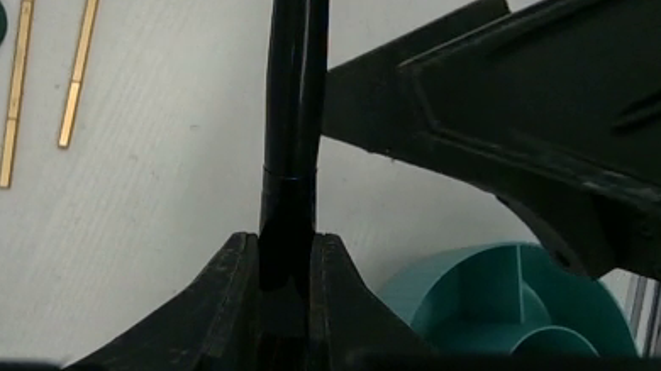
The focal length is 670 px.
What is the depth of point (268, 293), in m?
0.146
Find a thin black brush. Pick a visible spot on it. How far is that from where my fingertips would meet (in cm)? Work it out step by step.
Where the fingertips would meet: pixel (283, 249), depth ≈ 14.9 cm
Thin black brush: pixel (295, 49), depth ≈ 13.1 cm
Forward = object depth − fingertip depth = 13.1 − 14.9 = -1.8 cm
Right of the fingertips ≈ 0.3 cm
Down from the fingertips ≈ -4.1 cm
Straight-line distance = √(forward² + right² + down²) = √((-1.8)² + 0.3² + (-4.1)²) = 4.5 cm
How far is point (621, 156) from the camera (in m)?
0.115
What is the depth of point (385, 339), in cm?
8.6
